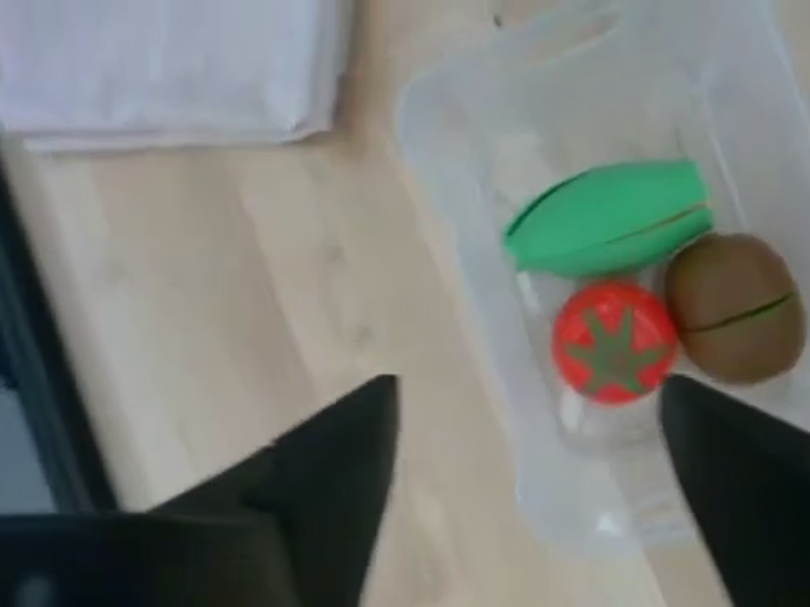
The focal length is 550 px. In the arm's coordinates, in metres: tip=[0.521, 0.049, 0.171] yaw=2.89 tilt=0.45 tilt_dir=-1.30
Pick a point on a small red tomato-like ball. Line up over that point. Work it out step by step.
Small red tomato-like ball: at (613, 331)
Where the gripper would land: (580, 364)
Error right in the image ≈ 0.014 m
Error up in the image ≈ 0.014 m
Image right, in the arm's axes = (cos(yaw), sin(yaw)) = (cos(2.89), sin(2.89)) = (-0.969, 0.249)
Image up, in the arm's axes = (-sin(yaw), cos(yaw)) = (-0.249, -0.969)
Move = error right · image right + error up · image up = 0.014 · (-0.969, 0.249) + 0.014 · (-0.249, -0.969) = (-0.017, -0.010) m
Target = tip + move = (0.521, 0.049) + (-0.017, -0.010) = (0.504, 0.039) m
Distance to move = √((-0.017)² + (-0.010)²) = 0.01972 m
Already lined up (within 0.02 m)? 0.01972 < 0.02, so yes
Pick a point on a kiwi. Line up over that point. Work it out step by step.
Kiwi: at (729, 285)
Where the gripper would land: (580, 364)
Error right in the image ≈ 0.059 m
Error up in the image ≈ 0.032 m
Image right, in the arm's axes = (cos(yaw), sin(yaw)) = (cos(2.89), sin(2.89)) = (-0.969, 0.249)
Image up, in the arm's axes = (-sin(yaw), cos(yaw)) = (-0.249, -0.969)
Move = error right · image right + error up · image up = 0.059 · (-0.969, 0.249) + 0.032 · (-0.249, -0.969) = (-0.065, -0.016) m
Target = tip + move = (0.521, 0.049) + (-0.065, -0.016) = (0.456, 0.033) m
Distance to move = √((-0.065)² + (-0.016)²) = 0.067 m
Already lined up (within 0.02 m)? 0.067 ≥ 0.02, so no
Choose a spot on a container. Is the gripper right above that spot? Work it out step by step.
Container: at (625, 78)
Where the gripper would land: (580, 364)
Error right in the image ≈ 0.022 m
Error up in the image ≈ 0.137 m
Image right, in the arm's axes = (cos(yaw), sin(yaw)) = (cos(2.89), sin(2.89)) = (-0.969, 0.249)
Image up, in the arm's axes = (-sin(yaw), cos(yaw)) = (-0.249, -0.969)
Move = error right · image right + error up · image up = 0.022 · (-0.969, 0.249) + 0.137 · (-0.249, -0.969) = (-0.055, -0.127) m
Target = tip + move = (0.521, 0.049) + (-0.055, -0.127) = (0.466, -0.078) m
Distance to move = √((-0.055)² + (-0.127)²) = 0.138 m
Lined up (within 0.02 m)? 0.138 ≥ 0.02, so no
